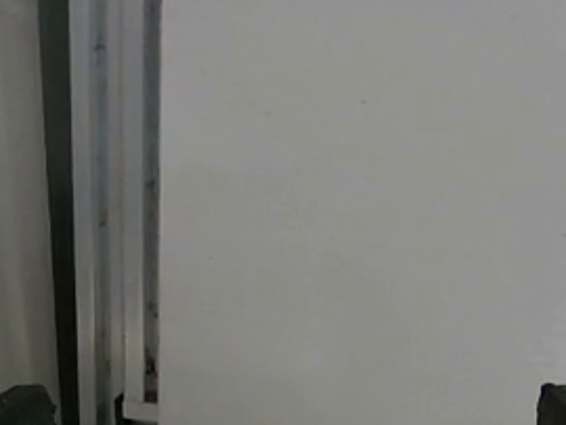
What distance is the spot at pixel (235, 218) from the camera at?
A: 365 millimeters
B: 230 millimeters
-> A: 365 millimeters
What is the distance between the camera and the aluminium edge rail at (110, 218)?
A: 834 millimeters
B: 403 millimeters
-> B: 403 millimeters
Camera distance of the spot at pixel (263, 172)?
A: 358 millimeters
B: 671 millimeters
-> A: 358 millimeters
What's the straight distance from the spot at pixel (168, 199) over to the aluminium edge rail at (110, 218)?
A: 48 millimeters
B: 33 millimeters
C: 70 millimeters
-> A: 48 millimeters
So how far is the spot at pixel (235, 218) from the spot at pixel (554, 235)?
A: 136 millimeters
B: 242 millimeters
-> A: 136 millimeters
